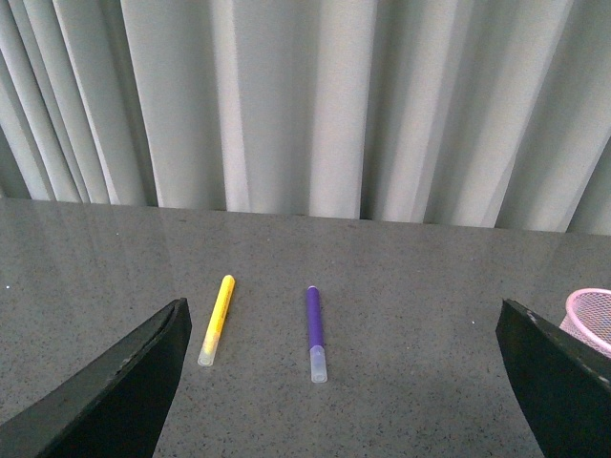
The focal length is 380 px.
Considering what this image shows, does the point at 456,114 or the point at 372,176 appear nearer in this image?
the point at 456,114

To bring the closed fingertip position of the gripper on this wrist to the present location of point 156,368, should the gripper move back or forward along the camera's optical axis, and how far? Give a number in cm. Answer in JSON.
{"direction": "back", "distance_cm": 2.1}

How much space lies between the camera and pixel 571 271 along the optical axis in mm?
563

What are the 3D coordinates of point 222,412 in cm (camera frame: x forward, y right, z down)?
(34.6, -7.5, 16.3)

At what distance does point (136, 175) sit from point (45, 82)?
19.5 cm

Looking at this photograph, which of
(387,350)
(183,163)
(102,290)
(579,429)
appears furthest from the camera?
(183,163)

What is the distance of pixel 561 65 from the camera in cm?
55.0

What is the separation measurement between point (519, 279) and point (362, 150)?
299 millimetres

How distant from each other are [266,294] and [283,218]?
0.681ft

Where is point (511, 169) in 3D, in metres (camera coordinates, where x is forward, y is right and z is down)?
(0.606, 0.329, -0.104)

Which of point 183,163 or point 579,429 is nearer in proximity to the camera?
point 579,429

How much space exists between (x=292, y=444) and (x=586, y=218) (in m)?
0.652

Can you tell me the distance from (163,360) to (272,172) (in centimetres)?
57.4

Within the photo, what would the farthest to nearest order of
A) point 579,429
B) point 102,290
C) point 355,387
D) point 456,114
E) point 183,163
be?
point 183,163
point 456,114
point 102,290
point 355,387
point 579,429

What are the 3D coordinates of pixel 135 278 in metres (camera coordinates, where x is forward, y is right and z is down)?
(0.510, -0.229, 0.059)

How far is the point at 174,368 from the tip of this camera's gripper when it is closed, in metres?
0.043

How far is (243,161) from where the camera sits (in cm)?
62.0

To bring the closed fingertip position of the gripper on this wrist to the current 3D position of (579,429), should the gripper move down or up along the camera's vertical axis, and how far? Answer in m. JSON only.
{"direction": "down", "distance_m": 0.017}

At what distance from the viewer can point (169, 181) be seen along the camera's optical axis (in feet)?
2.159

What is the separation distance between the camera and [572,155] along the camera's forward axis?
59.1cm

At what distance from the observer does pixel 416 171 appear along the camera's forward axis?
0.611 meters

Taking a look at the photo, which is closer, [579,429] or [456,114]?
[579,429]

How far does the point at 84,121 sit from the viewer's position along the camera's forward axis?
23.55 inches

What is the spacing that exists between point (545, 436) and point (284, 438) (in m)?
0.287

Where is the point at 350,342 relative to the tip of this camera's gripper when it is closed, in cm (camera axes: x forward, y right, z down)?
(32.5, 4.2, 9.9)

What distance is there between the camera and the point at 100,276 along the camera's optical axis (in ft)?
1.672

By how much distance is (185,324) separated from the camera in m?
0.098
